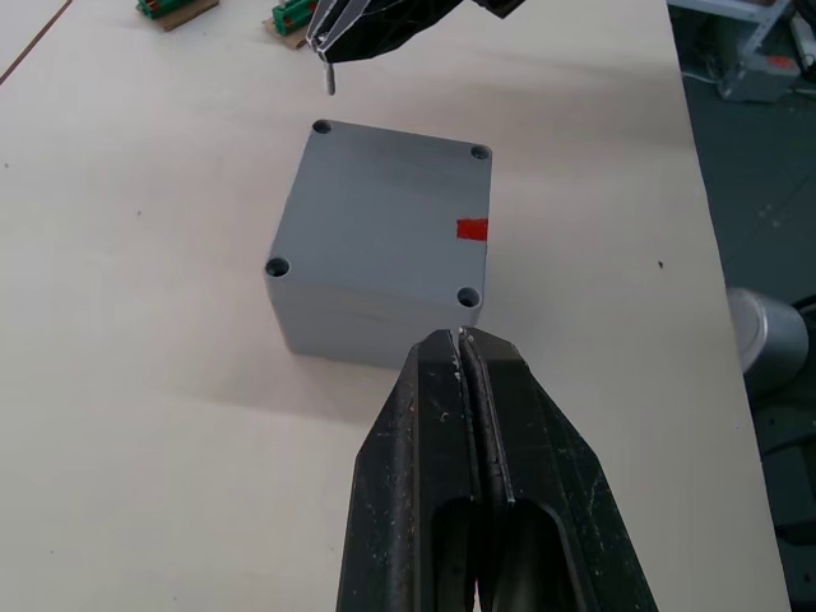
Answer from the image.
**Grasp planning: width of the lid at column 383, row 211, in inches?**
That'd be about 2.6 in.

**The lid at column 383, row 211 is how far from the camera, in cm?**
It's roughly 16.9 cm from the lens.

